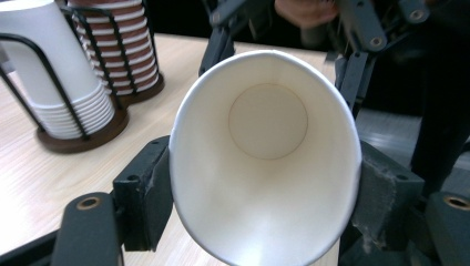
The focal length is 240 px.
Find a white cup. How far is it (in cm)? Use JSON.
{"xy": [265, 161], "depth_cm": 14.0}
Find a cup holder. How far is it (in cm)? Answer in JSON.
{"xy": [68, 145], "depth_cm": 26.9}
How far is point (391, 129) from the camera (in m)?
1.139
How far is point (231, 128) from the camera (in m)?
0.137
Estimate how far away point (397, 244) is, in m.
0.064
